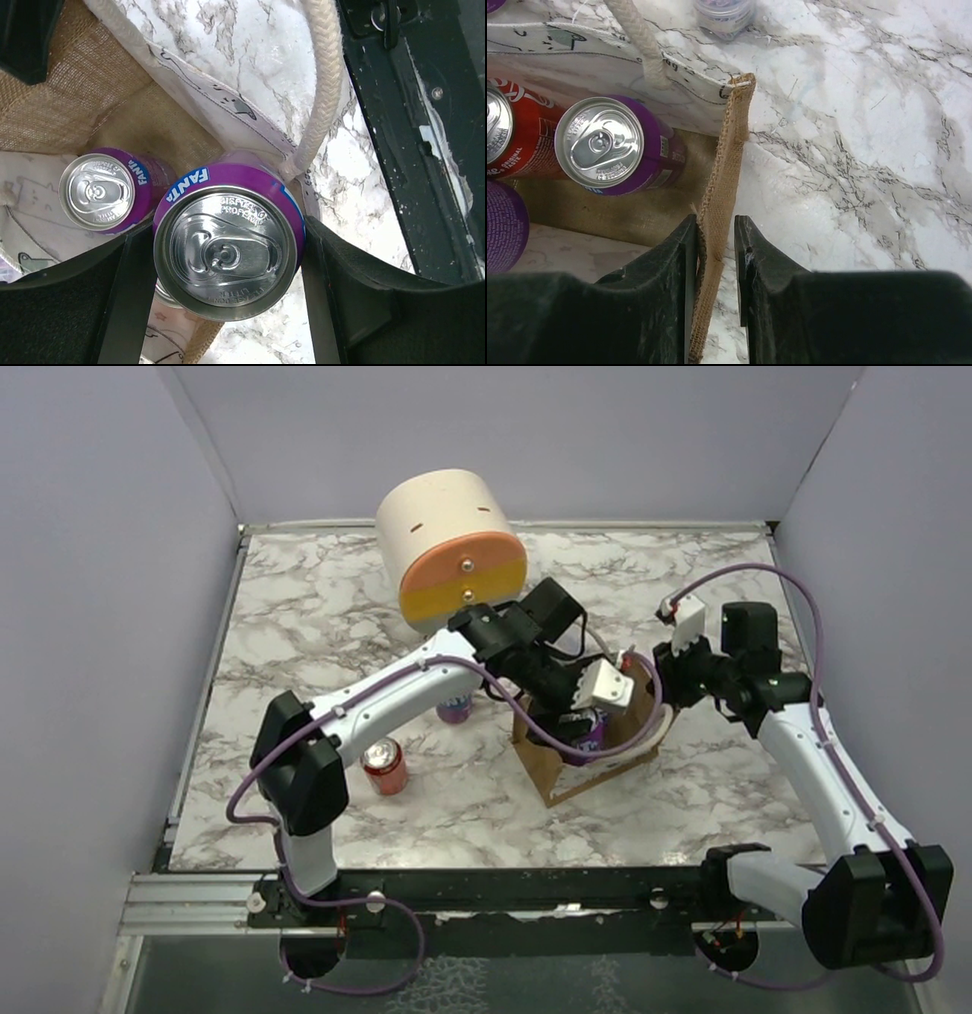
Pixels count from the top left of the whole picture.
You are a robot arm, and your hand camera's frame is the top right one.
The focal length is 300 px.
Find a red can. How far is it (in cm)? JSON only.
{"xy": [503, 128], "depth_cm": 17.5}
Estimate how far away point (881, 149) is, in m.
0.285
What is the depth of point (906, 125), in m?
0.284
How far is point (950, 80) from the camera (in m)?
0.283
